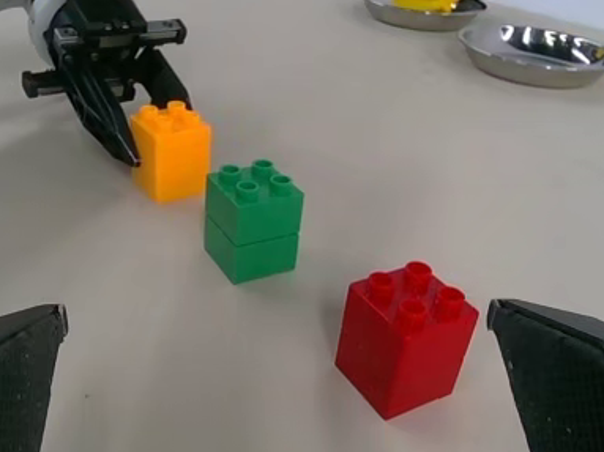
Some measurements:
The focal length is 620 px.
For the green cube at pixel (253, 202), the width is 42 mm.
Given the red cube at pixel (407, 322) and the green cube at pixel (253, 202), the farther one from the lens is the green cube.
